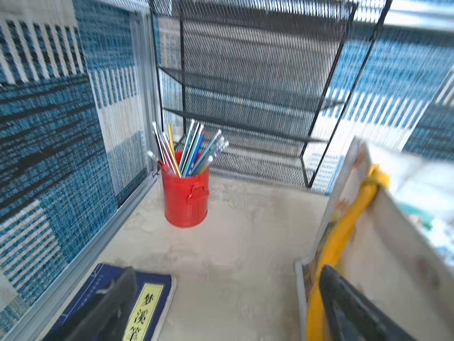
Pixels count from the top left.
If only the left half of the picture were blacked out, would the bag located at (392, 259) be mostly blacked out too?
no
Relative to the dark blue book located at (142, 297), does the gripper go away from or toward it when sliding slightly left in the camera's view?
toward
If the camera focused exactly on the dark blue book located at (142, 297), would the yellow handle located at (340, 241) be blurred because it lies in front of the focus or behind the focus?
in front of the focus
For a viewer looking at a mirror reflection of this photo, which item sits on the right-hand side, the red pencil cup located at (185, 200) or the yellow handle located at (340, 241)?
the red pencil cup
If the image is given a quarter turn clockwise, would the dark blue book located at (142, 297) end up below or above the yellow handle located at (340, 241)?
above
